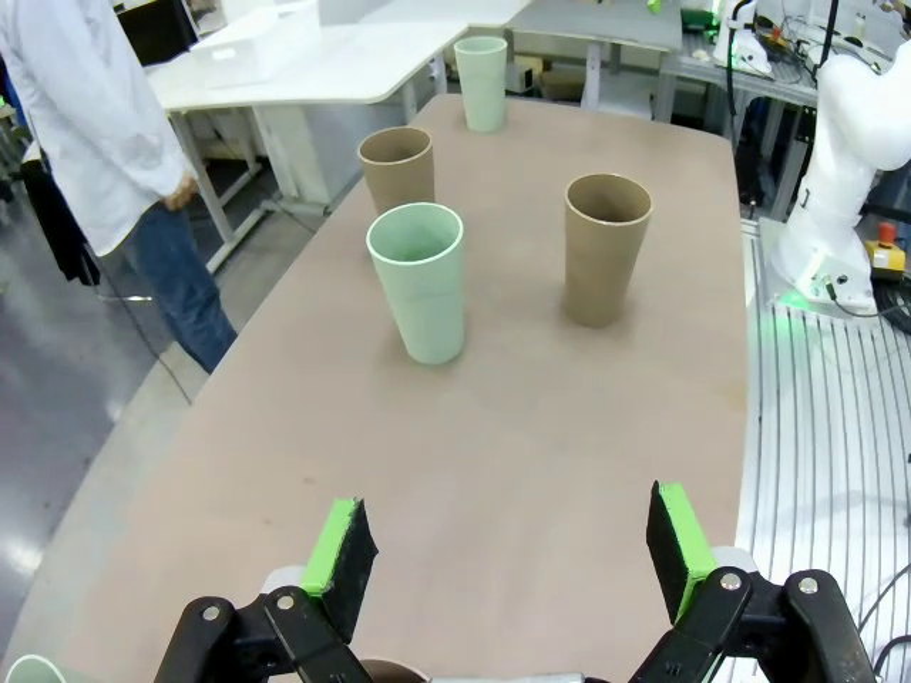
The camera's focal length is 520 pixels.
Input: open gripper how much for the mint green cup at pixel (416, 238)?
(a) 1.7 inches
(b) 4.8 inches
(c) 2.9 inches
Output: (c)
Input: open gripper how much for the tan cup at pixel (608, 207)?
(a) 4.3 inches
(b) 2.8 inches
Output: (b)
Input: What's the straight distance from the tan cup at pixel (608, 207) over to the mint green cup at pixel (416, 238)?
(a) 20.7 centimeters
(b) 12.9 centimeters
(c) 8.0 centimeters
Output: (a)
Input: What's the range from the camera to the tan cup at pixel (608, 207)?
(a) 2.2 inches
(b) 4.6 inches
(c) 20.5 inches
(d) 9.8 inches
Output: (c)
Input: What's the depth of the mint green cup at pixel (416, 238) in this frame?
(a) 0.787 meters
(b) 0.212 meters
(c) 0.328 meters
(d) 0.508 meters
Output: (d)
